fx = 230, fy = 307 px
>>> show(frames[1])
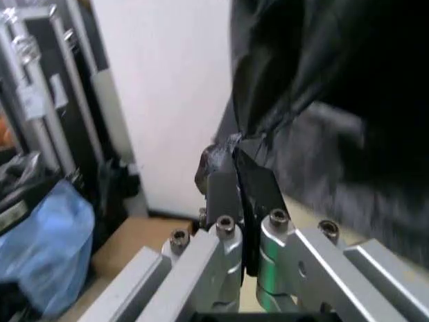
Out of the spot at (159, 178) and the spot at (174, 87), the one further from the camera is the spot at (159, 178).
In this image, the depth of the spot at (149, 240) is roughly 29 inches.
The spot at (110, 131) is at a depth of 49 inches.
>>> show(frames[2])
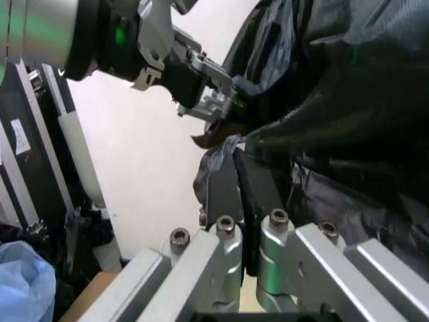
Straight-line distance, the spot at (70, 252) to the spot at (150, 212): 15 inches.
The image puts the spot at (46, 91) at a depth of 43 inches.
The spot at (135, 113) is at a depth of 24 inches.
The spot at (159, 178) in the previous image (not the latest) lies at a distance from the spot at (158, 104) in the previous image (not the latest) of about 9 inches.
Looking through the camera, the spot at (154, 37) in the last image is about 6 inches away.
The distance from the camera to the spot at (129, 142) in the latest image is 26 inches.
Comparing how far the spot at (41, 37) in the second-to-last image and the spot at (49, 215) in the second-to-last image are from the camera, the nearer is the spot at (49, 215) in the second-to-last image.
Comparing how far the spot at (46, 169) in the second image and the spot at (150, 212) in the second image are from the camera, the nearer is the spot at (150, 212) in the second image.
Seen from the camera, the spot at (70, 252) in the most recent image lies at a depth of 33 inches.
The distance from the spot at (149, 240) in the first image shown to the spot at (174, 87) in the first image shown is 15 inches.
